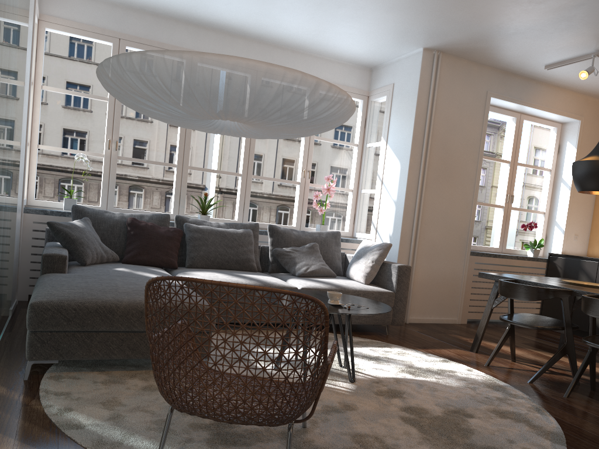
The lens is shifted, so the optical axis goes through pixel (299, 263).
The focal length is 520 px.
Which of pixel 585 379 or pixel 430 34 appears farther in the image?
pixel 430 34

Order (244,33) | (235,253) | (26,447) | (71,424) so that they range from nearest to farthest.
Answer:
(26,447) < (71,424) < (235,253) < (244,33)

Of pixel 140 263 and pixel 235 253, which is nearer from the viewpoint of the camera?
pixel 140 263

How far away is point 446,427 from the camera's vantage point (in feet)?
8.40

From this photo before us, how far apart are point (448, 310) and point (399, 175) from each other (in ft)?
5.22

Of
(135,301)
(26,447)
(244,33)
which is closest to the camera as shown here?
(26,447)

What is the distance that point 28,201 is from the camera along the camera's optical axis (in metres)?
4.72

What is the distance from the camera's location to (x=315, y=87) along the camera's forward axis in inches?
99.1

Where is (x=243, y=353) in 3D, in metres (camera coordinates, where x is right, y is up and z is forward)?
(-0.38, -0.61, 3.52)

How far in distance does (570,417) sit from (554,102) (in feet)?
14.1

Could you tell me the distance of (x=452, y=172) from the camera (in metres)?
5.48

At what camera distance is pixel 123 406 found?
2.38 meters

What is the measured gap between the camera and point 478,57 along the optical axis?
526cm

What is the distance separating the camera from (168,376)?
1.84 metres

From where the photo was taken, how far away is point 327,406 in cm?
267

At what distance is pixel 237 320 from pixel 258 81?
1224 millimetres

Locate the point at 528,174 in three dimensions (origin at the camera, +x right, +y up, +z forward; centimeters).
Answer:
(2130, 827, 4810)

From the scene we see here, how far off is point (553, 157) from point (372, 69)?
2.50 m

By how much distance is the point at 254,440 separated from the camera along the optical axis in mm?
2173

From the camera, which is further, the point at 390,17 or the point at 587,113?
the point at 587,113

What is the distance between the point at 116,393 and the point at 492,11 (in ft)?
13.1

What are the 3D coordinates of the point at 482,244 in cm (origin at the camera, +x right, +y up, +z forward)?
(2036, 215, 5763)

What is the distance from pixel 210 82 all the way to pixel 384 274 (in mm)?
2886
